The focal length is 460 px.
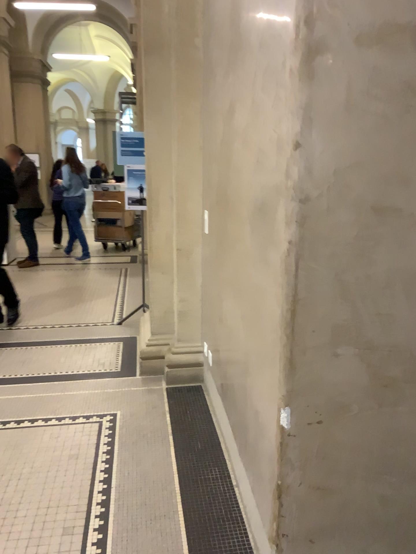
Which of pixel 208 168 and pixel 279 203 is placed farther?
pixel 208 168

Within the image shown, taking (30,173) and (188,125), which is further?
(30,173)

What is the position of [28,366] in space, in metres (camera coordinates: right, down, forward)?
(-1.39, 0.70, 3.58)

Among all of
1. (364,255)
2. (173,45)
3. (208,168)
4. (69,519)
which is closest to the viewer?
(364,255)

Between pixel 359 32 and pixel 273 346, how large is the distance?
94 centimetres

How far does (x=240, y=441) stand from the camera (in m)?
2.06

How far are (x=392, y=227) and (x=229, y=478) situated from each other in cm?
154

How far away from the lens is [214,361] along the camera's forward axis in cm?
272

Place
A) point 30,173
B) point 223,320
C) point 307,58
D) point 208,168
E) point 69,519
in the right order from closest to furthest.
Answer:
point 307,58, point 69,519, point 223,320, point 208,168, point 30,173

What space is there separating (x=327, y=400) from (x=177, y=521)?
3.31 feet

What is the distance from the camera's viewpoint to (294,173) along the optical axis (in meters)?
1.30

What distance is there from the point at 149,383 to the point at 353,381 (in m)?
2.11

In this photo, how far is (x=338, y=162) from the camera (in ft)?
4.21

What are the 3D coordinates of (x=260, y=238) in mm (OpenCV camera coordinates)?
(184, -135, 1676)

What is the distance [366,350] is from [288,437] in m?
0.38

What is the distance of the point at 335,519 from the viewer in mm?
1541

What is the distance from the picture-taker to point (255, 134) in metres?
1.68

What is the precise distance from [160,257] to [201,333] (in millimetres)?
603

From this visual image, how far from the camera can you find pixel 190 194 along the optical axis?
123 inches

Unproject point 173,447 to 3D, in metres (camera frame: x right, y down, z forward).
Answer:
(-0.19, 0.94, 2.52)

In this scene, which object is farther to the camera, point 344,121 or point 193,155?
point 193,155

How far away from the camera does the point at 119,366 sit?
11.7ft

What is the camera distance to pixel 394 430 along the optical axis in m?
1.45
